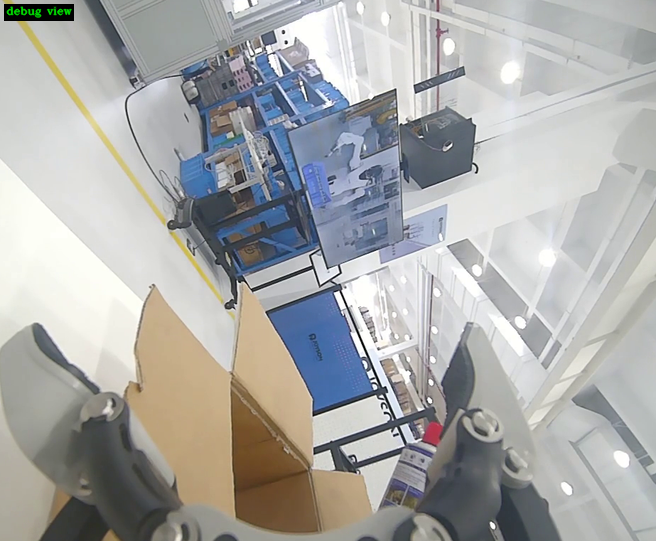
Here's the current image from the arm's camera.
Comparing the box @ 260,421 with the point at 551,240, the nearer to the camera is the box @ 260,421.
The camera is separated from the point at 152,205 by 229 cm.
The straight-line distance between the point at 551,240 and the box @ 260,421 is 542 cm.
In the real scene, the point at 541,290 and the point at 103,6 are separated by 583 cm, point to point.
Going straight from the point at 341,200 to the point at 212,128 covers 219 cm.
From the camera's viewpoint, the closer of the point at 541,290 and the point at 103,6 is the point at 103,6.
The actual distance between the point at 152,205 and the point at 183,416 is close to 246 cm.
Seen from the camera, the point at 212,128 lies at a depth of 431 cm.
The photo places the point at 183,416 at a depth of 18 cm.
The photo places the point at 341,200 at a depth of 325 cm.
